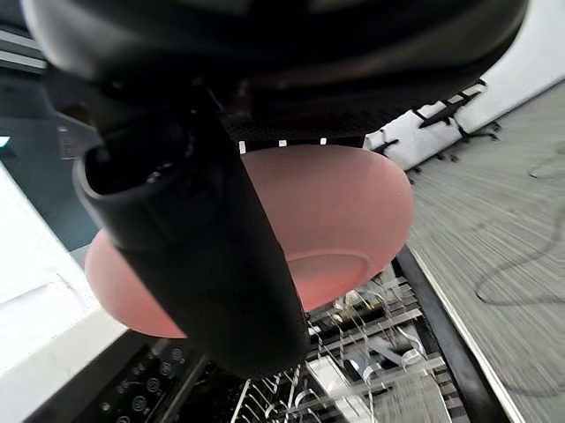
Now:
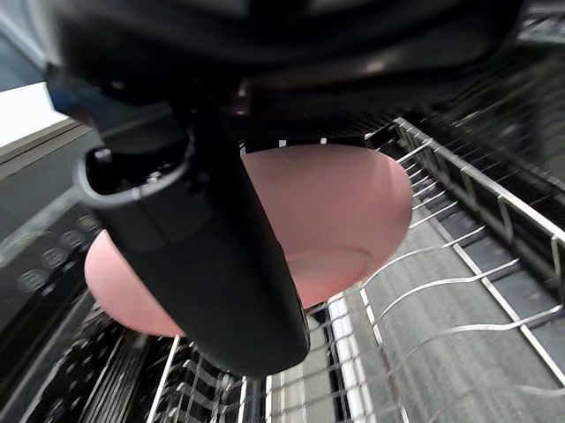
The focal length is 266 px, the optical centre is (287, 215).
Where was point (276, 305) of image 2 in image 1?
on the gripper
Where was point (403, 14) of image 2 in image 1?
on the gripper
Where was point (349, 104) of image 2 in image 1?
on the gripper
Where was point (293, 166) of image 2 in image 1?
moved
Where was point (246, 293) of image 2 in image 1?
on the gripper
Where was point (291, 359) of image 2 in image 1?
on the gripper
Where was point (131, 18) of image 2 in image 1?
on the gripper
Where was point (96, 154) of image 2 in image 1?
on the gripper
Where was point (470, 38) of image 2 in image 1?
on the gripper
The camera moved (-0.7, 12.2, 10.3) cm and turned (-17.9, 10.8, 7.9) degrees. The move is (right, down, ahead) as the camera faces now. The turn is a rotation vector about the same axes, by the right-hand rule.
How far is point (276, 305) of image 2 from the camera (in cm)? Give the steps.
Match in image 1: it moves with the camera, so can't triangulate
Depth by eye ≈ 6.9 cm
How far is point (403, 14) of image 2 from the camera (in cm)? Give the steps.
Match in image 1: it moves with the camera, so can't triangulate
Depth by eye ≈ 4.0 cm
